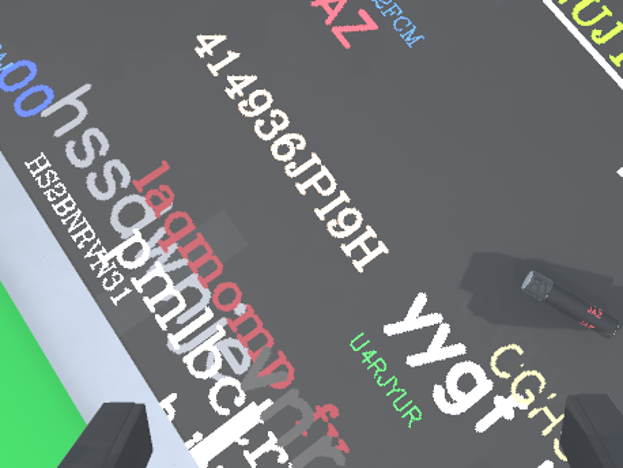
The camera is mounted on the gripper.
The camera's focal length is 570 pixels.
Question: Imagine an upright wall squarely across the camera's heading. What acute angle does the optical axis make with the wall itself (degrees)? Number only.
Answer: 11

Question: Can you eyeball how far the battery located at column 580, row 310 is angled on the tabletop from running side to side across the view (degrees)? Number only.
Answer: 32

